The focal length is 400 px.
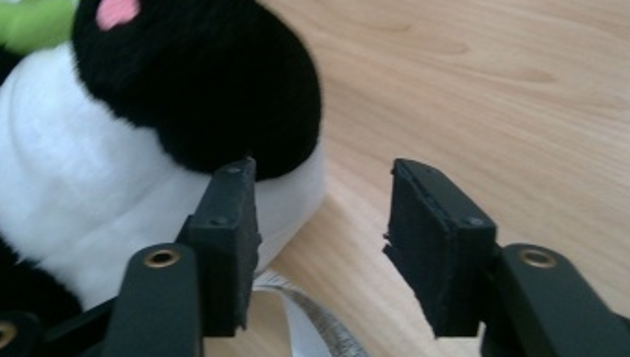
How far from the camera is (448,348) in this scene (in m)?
0.155

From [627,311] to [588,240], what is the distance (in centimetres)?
2.9

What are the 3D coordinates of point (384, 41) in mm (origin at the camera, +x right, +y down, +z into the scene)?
(45, -90, 263)

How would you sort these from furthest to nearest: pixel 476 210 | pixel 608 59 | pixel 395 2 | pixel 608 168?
pixel 395 2 → pixel 608 59 → pixel 608 168 → pixel 476 210

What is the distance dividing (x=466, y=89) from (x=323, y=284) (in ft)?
0.444

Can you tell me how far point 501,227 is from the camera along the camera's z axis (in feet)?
0.585

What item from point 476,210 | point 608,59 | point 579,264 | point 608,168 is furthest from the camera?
point 608,59

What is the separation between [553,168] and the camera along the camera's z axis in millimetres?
191

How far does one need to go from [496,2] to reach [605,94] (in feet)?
0.318

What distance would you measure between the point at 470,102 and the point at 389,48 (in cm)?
6.7

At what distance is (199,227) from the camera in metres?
0.071

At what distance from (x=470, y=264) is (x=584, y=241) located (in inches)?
4.93

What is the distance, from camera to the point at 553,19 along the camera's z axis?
0.812 ft

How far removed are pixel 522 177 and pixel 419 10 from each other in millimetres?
146

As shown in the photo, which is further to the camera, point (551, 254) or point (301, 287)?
point (301, 287)

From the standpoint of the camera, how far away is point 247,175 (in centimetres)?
9.4

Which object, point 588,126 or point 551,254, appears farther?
point 588,126

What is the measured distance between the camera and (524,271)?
0.066m

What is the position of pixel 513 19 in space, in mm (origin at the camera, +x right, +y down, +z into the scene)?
(124, -100, 254)

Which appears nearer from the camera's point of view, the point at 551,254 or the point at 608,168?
the point at 551,254

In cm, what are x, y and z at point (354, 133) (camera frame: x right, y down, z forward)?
(2.1, -2.5, 22.2)

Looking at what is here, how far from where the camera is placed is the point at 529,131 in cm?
20.4

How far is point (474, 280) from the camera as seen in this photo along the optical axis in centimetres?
7.6
